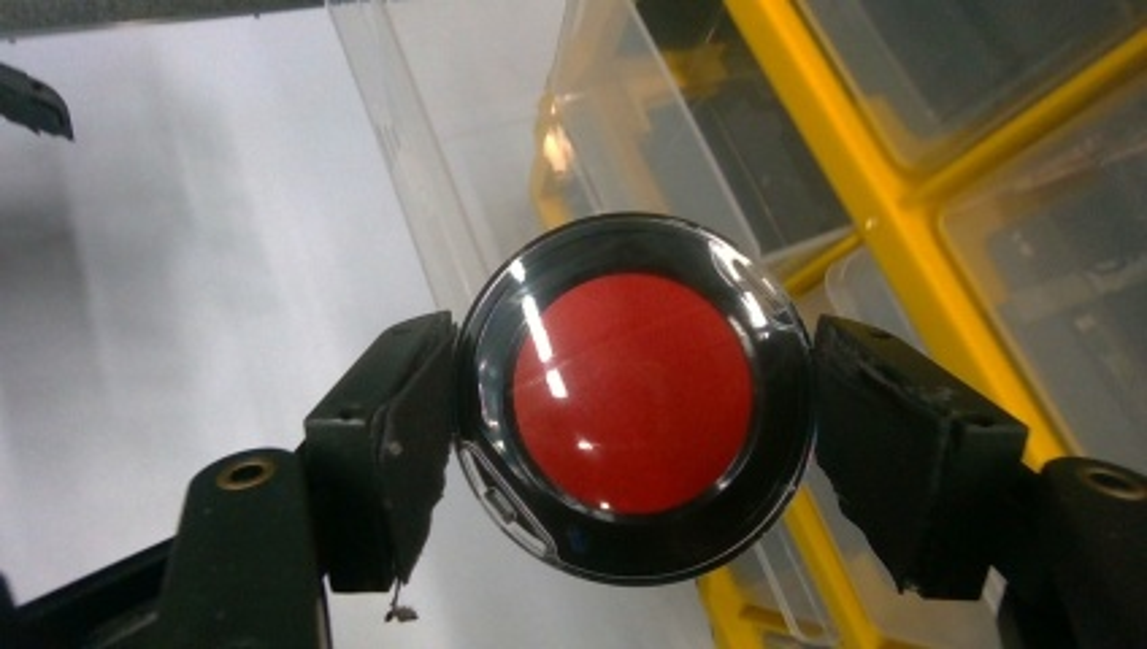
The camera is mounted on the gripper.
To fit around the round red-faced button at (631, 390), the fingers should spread 3 centimeters.
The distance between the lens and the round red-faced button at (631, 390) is 8 centimeters.
